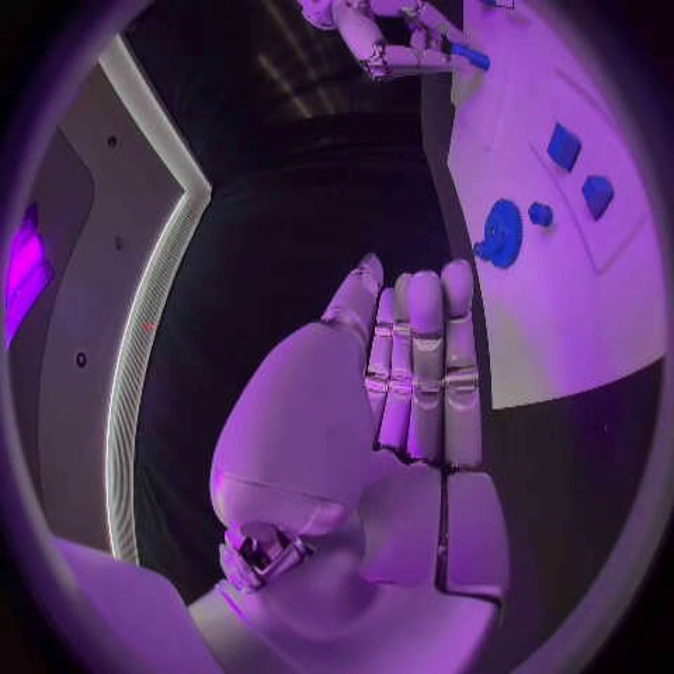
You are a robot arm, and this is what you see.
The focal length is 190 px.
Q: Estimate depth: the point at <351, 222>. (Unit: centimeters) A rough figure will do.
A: The camera is 78 cm from the point at <351, 222>.
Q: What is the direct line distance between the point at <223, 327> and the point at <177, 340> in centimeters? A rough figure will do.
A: 39 cm
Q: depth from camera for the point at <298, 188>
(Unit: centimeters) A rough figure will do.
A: 96 cm.
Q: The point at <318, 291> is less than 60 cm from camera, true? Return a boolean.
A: false
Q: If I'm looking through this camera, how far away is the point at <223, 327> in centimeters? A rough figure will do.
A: Maybe 78 cm.
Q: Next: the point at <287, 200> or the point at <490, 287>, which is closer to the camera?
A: That would be the point at <490, 287>.
